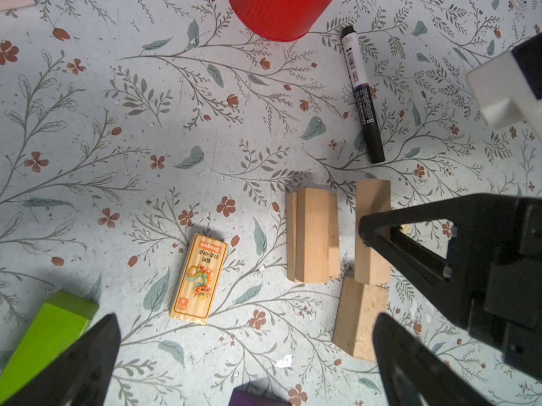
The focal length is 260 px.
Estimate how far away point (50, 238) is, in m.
0.184
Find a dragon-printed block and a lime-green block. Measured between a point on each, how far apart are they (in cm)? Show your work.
Dragon-printed block: at (198, 280), depth ≈ 20.0 cm
Lime-green block: at (46, 333), depth ≈ 15.4 cm
Difference in the image plane ≈ 8.4 cm
Depth difference = 20.0 − 15.4 = 4.6 cm
Total distance = √(difference in the image plane² + depth difference²) = √(8.4² + 4.6²) = 9.6 cm
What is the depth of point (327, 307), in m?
0.249
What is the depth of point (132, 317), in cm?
19.5
